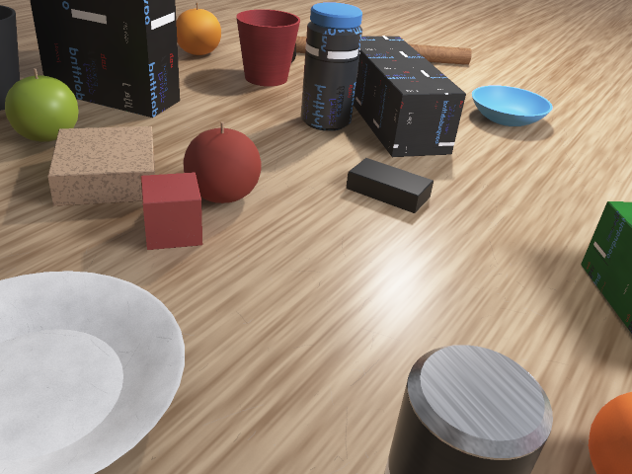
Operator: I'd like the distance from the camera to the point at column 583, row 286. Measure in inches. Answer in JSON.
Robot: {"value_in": 19.8}
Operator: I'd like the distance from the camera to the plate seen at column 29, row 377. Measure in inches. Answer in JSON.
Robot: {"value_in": 14.6}
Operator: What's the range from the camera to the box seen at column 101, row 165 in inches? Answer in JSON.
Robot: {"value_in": 21.3}
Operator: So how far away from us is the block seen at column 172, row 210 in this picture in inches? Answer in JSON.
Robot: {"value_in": 18.9}
